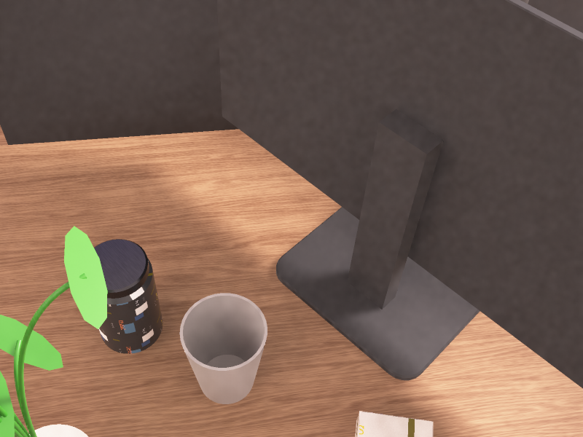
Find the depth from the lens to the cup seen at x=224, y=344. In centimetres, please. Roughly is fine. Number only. 79
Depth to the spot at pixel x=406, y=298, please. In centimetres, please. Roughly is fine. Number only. 85
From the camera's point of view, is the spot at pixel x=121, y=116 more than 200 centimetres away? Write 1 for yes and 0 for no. 0
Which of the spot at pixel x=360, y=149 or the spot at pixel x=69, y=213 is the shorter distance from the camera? spot at pixel x=360, y=149
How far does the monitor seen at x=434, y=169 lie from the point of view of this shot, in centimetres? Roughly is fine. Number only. 67
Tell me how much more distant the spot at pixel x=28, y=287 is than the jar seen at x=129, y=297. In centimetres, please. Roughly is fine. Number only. 14
